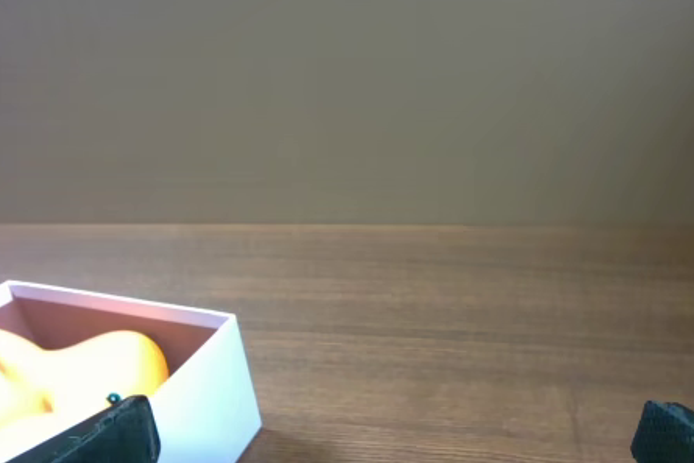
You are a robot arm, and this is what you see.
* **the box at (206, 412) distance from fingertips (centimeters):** 22.8
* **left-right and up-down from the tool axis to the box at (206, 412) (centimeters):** 11.6 left and 13.5 down
